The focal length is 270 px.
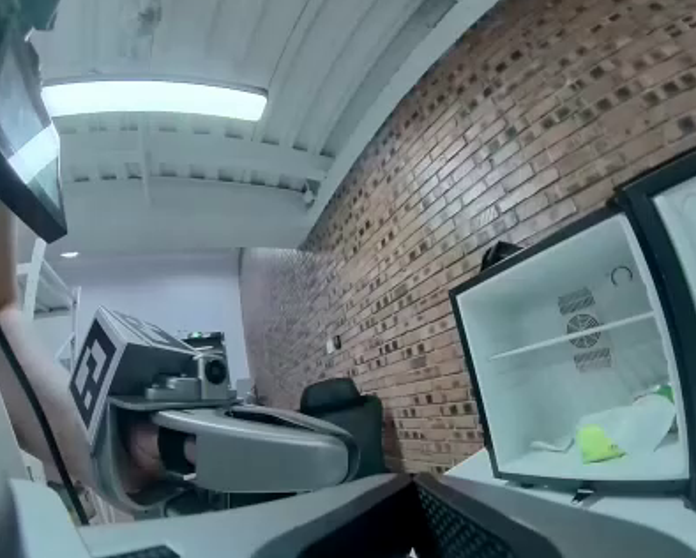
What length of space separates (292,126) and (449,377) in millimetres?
1951

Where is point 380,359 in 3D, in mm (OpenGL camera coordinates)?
(174, -451, -1449)

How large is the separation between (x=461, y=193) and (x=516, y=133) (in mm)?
302

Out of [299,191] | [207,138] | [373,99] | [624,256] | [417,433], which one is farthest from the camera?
[299,191]

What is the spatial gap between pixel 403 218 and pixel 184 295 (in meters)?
5.90

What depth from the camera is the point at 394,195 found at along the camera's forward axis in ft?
4.48

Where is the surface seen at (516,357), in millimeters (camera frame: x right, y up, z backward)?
(421, -189, -556)

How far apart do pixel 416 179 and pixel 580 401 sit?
1127mm

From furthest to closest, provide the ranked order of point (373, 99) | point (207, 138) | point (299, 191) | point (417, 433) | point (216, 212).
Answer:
point (299, 191) → point (216, 212) → point (207, 138) → point (373, 99) → point (417, 433)

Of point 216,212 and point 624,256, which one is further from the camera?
point 216,212

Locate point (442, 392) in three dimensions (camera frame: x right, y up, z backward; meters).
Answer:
(0.399, -0.493, -1.027)

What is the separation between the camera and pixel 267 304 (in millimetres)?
4007

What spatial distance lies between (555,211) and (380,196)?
0.96 metres

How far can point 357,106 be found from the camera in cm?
173.2

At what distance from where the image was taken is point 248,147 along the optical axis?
1.96m

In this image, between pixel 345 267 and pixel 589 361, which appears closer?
pixel 589 361

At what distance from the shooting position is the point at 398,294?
131.6 centimetres

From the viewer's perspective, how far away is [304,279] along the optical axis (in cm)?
252.6

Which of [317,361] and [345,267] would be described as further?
[317,361]

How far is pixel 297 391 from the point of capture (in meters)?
2.92

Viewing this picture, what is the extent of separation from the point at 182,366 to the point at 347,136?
2.00 metres

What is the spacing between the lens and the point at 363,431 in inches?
48.73

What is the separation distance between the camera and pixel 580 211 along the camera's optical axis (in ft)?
1.91
